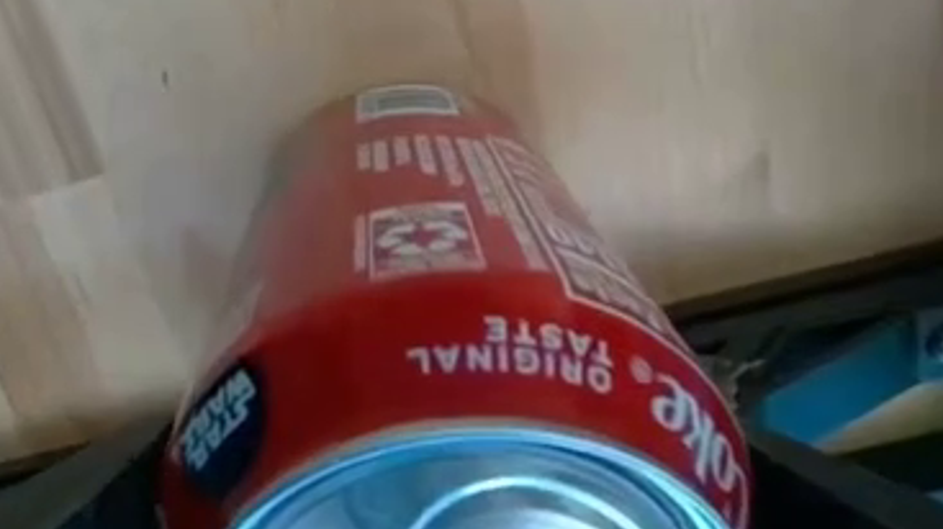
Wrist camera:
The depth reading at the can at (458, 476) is seven centimetres.
